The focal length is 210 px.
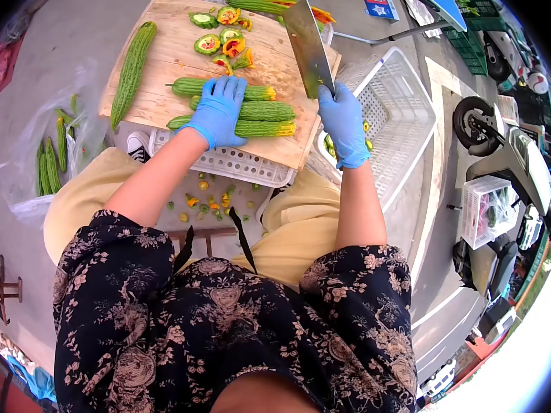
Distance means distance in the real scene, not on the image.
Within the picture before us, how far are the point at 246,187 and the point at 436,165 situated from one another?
122.1cm

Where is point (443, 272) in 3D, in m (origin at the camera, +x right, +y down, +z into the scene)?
(1.643, 0.595, 1.499)

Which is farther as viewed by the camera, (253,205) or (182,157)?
(253,205)

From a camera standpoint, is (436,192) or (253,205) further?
(436,192)

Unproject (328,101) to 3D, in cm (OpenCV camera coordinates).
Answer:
(8.0, -15.8, 28.3)

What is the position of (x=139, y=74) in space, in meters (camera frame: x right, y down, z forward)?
(-0.270, -0.278, 0.302)

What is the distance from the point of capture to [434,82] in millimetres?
899

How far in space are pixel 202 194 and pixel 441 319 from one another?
2.82 m

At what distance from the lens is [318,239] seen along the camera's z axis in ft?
1.36

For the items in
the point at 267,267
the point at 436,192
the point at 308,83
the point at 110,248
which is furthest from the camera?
the point at 436,192

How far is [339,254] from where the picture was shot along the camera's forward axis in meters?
0.32

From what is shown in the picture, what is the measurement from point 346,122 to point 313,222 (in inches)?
8.91

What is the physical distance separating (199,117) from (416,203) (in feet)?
4.33

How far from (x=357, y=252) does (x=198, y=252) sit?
667mm

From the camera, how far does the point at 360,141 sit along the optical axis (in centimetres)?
28.0

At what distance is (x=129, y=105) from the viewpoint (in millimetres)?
323

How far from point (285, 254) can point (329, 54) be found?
49.6cm

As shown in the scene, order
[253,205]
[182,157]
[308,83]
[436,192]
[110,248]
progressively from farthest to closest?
[436,192] > [253,205] > [308,83] > [182,157] > [110,248]

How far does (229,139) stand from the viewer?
368mm

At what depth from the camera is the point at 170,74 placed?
349 mm

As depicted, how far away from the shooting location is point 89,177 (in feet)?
1.27

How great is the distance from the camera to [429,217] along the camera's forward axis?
47.72 inches
